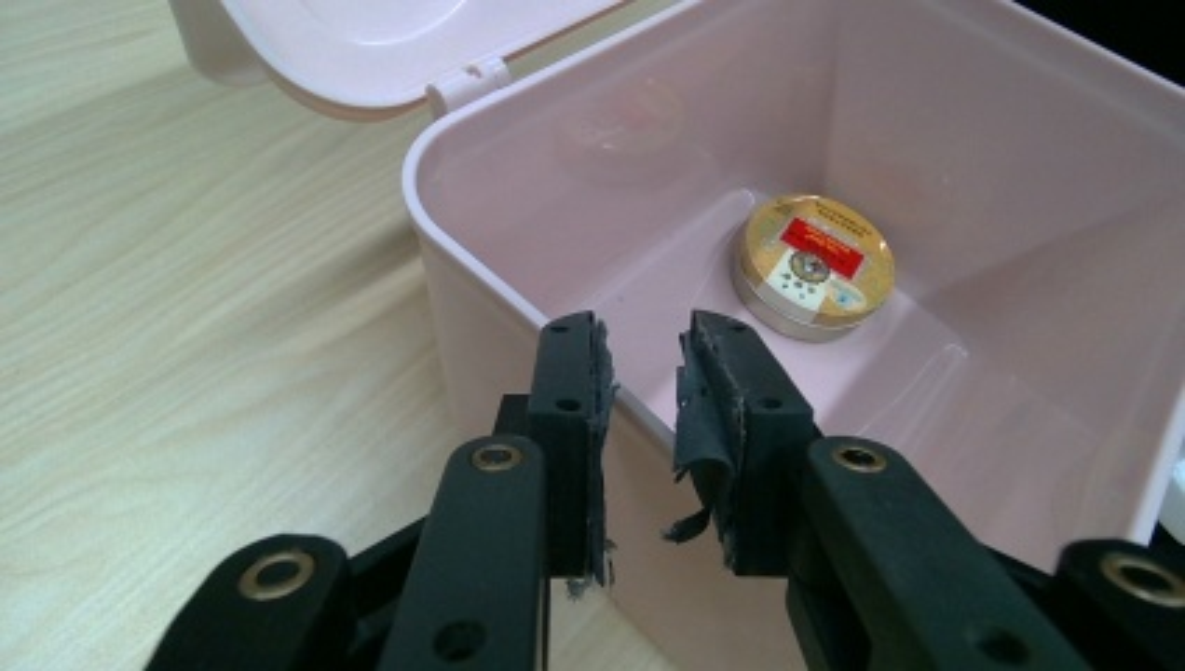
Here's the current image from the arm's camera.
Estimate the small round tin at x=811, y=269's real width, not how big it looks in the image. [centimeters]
about 7 cm
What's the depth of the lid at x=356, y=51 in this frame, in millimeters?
about 206 mm
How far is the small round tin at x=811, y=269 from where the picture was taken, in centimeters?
about 26 cm
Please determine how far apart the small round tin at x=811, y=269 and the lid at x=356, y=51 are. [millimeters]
about 199 mm
